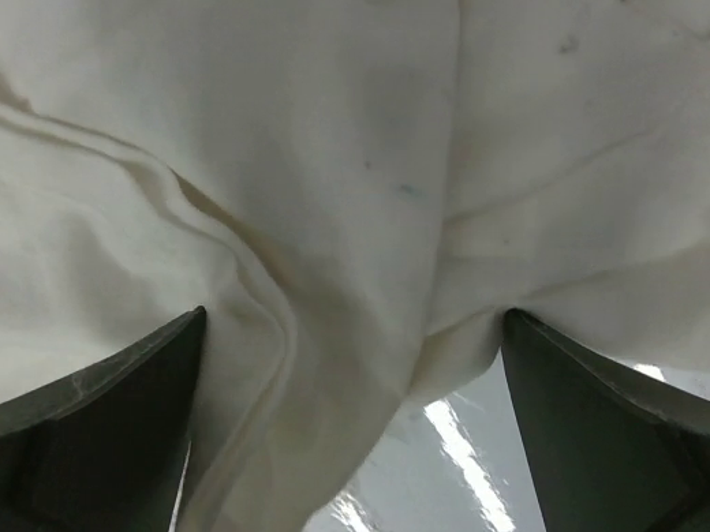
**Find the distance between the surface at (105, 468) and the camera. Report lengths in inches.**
3.6

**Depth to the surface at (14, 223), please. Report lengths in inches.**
6.2

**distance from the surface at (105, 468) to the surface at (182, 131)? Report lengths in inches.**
3.2

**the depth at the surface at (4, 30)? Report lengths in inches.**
5.3

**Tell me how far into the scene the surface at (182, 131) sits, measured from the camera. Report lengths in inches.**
5.3

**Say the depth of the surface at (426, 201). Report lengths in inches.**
5.2

